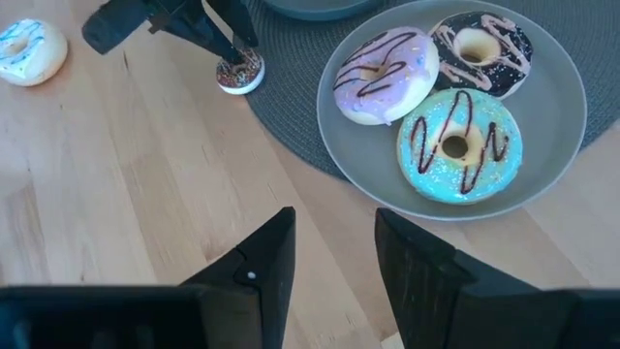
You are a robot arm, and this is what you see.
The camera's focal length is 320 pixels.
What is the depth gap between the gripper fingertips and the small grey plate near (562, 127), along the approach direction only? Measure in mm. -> Looks like 131 mm.
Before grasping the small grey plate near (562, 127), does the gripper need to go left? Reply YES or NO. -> NO
